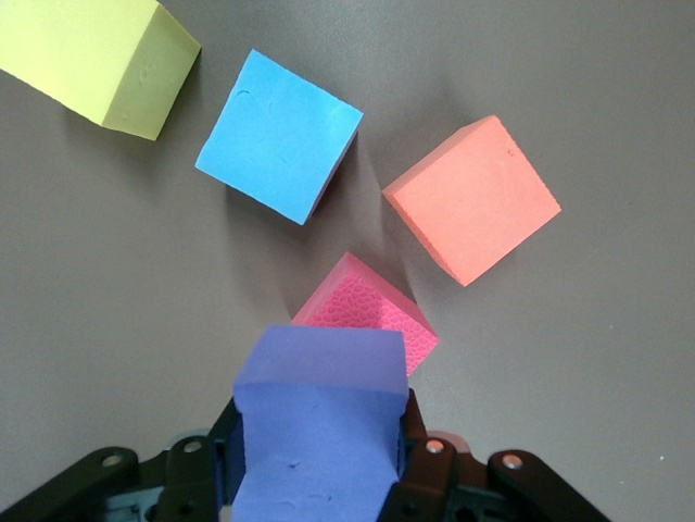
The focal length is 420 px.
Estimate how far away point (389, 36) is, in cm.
24.7
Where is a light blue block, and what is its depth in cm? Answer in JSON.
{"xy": [276, 146], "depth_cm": 20.0}
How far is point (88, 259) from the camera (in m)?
0.265
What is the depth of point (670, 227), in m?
0.272
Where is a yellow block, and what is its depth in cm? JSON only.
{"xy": [114, 59], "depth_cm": 19.0}
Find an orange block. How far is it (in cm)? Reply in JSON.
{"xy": [474, 198], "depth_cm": 20.6}
